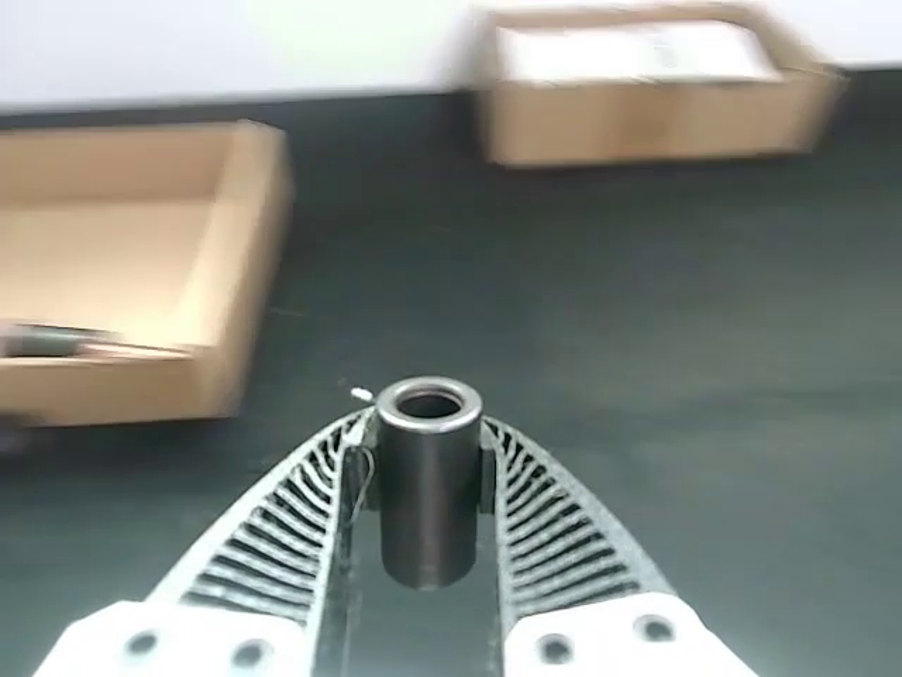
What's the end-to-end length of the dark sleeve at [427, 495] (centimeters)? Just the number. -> 4.2
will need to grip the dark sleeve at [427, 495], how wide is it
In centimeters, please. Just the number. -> 2.1
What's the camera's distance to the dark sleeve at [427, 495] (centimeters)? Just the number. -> 11.9
